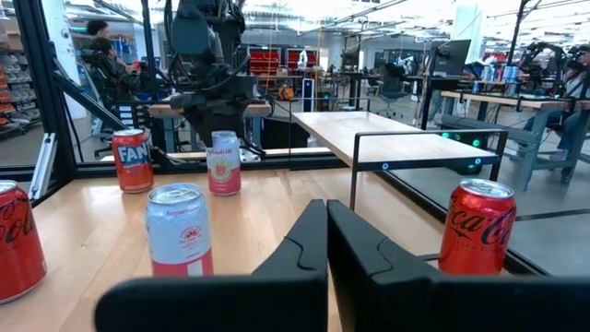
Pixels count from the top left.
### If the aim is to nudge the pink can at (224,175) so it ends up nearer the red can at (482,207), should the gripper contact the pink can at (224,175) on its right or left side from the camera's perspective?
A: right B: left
B

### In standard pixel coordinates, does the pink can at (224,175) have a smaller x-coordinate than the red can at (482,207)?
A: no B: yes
B

